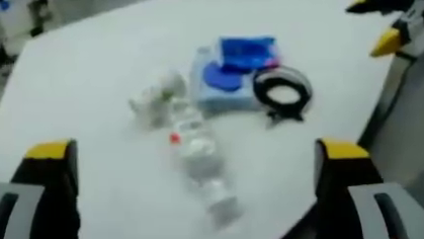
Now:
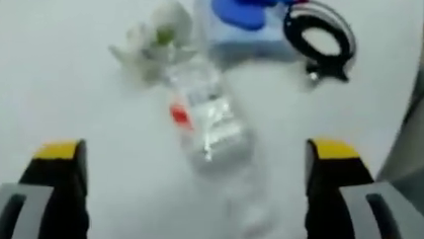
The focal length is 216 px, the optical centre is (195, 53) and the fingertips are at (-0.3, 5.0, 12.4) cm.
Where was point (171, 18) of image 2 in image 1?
[172, 84]
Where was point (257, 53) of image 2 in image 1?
[233, 106]
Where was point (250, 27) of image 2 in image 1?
[229, 89]
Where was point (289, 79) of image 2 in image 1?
[256, 123]
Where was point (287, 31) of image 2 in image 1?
[256, 90]
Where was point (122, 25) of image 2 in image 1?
[135, 88]
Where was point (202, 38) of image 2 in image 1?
[194, 98]
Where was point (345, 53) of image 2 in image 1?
[303, 100]
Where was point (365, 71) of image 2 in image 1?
[321, 112]
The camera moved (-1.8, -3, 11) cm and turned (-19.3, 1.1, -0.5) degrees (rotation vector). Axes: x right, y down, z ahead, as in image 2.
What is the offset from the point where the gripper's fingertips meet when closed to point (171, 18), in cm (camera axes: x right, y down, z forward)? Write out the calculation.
Same point in image 1: (172, 84)
Lens distortion: small
With the camera's turn undone = (172, 84) rotated by (19.3, -1.1, 0.5) degrees = (168, 10)
Shift in y = 10 - 18 = -8 px, too small to triangulate
Depth ≈ 23.2 cm
Right of the camera = (x - centre x) × depth / focal length = (171 - 195) × 23.2 / 216 = -2.6 cm
Down from the camera = (y - centre y) × depth / focal length = (18 - 53) × 23.2 / 216 = -3.8 cm
From the fingertips = (right, down, depth) - fingertips = (-2.6, -3.8, 23.2) - (-0.3, 5.0, 12.4) = (-2.3, -8.8, 10.8) cm
Between the fingers? no
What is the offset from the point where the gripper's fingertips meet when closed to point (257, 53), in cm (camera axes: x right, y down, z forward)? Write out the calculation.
Same point in image 1: (233, 106)
Lens distortion: small
With the camera's turn undone = (233, 106) rotated by (19.3, -1.1, 0.5) degrees = (228, 32)
Shift in x = 228 - 257 = -29 px
Pixels from centre = 228 - 195 = 33 px
Depth = (focal length × move right - pixels from centre × move ahead) / shift = (216 × (-1.8) - 33 × 11) / (-29) = (-388.8 - 363) / (-29) = -751.8 / (-29) = 25.9 cm
Right of the camera ≈ 7.7 cm
Down from the camera ≈ -0.1 cm
From the fingertips = (right, down, depth) - fingertips = (7.7, -0.1, 25.9) - (-0.3, 5.0, 12.4) = (8.0, -5.1, 13.5) cm
Between the fingers? no
